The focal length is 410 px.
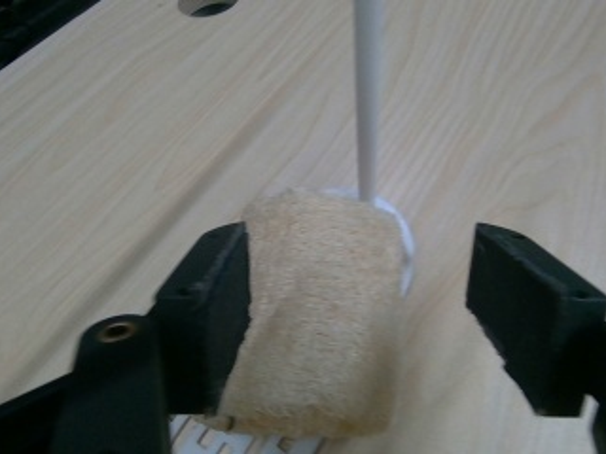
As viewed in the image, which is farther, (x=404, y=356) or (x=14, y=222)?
(x=14, y=222)

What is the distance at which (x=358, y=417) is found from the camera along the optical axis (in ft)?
0.383

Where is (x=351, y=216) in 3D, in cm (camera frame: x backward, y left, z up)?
(-13.7, -1.6, 0.3)

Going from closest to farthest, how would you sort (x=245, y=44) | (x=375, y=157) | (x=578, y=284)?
(x=578, y=284) → (x=375, y=157) → (x=245, y=44)

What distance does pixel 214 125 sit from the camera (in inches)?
9.94

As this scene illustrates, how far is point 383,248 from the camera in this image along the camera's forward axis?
13.6 centimetres

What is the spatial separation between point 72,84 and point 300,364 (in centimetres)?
27.2

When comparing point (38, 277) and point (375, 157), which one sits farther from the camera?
point (38, 277)

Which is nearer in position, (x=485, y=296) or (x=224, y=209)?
(x=485, y=296)

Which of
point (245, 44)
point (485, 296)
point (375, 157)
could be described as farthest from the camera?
point (245, 44)

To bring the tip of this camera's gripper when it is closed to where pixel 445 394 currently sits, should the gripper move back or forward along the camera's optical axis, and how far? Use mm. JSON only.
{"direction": "forward", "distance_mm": 47}

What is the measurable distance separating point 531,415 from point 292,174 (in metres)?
0.156

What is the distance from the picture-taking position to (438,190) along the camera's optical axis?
0.209 metres

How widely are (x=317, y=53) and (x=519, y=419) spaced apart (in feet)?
0.785

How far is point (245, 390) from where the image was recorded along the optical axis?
0.112 metres

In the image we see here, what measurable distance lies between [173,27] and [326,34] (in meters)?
0.117

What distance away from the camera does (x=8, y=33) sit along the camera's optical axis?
157.2 centimetres

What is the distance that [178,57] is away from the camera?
291 mm

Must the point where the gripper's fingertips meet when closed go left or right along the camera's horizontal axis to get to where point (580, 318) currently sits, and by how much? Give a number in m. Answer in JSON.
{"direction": "right", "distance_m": 0.032}

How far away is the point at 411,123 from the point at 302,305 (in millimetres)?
155

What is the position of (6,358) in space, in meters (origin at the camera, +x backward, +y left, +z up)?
(-0.192, 0.134, -0.060)

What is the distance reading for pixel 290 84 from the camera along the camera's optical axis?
0.867ft

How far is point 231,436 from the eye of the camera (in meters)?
0.161

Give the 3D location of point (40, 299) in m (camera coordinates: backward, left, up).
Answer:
(-0.205, 0.127, -0.035)

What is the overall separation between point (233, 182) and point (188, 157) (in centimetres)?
3.5

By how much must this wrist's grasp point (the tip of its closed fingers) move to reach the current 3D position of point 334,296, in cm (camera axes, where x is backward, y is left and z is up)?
(-1.0, 0.6, -1.3)

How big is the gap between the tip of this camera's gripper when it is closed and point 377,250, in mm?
23
